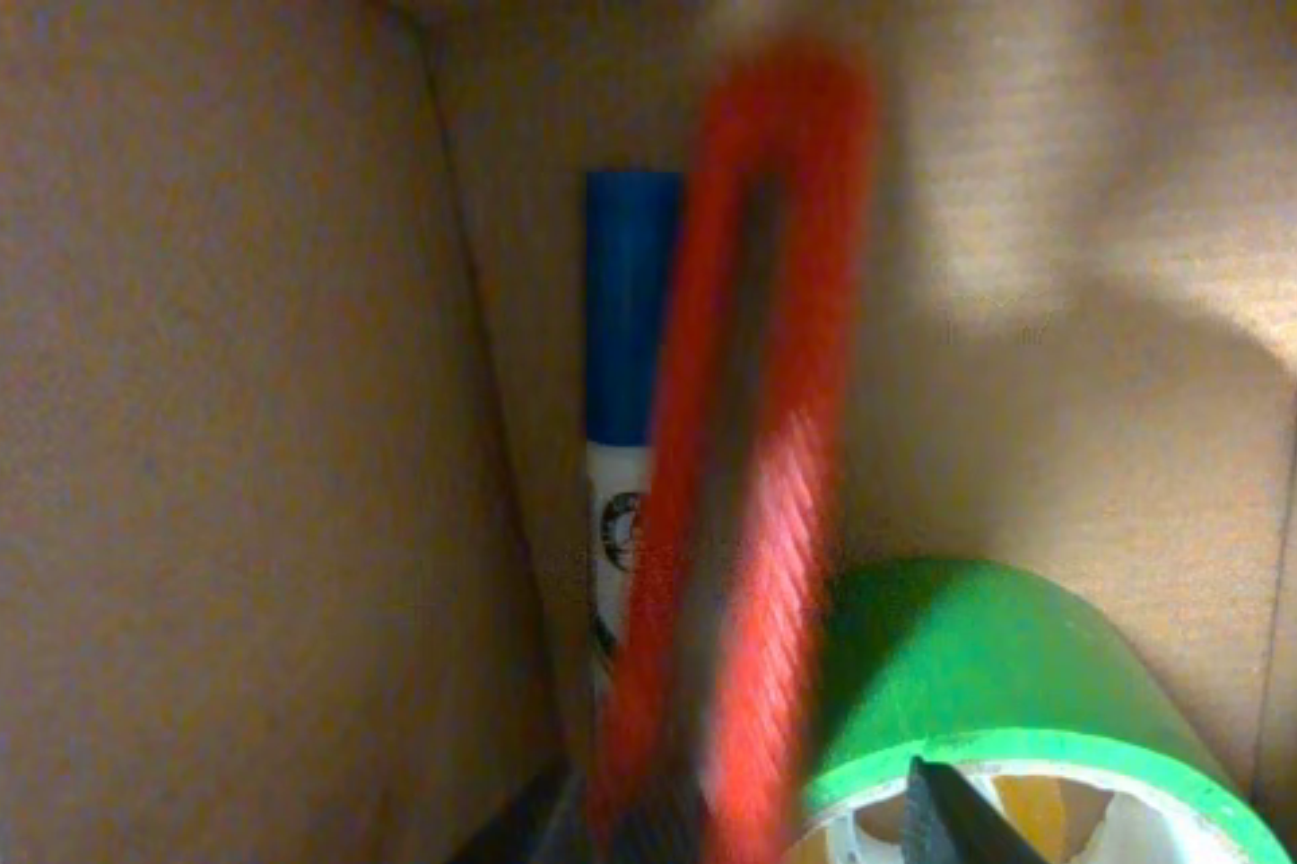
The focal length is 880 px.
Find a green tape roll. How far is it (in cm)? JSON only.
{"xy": [983, 676], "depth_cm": 11.6}
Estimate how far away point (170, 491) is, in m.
0.07
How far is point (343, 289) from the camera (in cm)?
9.3
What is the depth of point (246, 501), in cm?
7.4
